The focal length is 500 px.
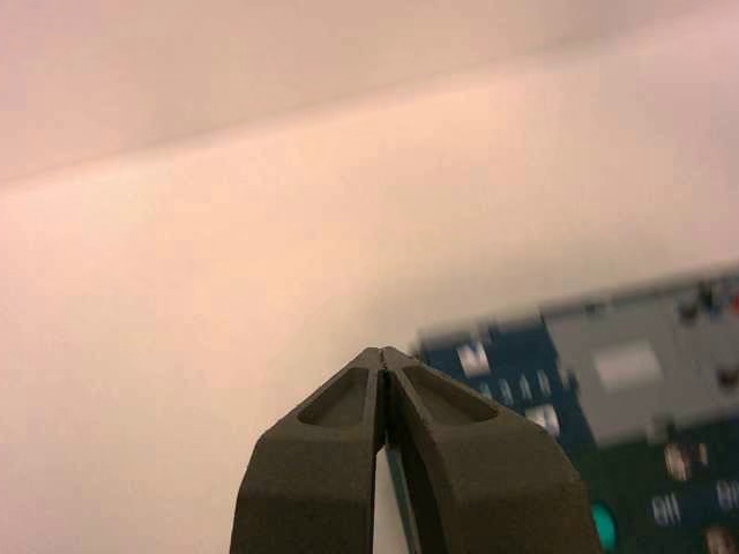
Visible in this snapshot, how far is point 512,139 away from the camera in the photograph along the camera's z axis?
0.619 m

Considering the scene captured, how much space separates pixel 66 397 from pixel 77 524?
0.115 m

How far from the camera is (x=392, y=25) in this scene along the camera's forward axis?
0.576m

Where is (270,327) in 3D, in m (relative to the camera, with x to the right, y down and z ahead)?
(-0.098, 0.050, 0.494)

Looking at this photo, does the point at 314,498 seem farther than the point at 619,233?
No

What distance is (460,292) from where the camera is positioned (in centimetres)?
51.7

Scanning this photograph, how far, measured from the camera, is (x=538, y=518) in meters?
0.070

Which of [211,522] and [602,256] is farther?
[602,256]

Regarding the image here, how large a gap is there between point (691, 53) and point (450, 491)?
829 mm

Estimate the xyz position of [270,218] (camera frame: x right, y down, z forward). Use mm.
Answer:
(-111, -65, 558)

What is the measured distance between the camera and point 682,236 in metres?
0.553

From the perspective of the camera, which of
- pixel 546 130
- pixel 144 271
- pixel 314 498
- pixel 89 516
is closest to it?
pixel 314 498

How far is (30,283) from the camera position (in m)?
0.514

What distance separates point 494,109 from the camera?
643 mm

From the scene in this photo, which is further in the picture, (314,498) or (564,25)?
(564,25)

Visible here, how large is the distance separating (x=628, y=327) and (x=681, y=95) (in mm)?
422

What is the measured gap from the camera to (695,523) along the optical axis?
338 mm

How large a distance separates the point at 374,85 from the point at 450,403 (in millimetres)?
607

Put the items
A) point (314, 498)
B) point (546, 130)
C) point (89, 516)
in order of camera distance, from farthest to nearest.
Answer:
1. point (546, 130)
2. point (89, 516)
3. point (314, 498)

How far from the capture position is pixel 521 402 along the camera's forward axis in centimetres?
37.5

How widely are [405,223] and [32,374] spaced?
15.99 inches

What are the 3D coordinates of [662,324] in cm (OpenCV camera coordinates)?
(23.4, 3.8, 40.8)

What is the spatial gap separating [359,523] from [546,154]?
607 mm
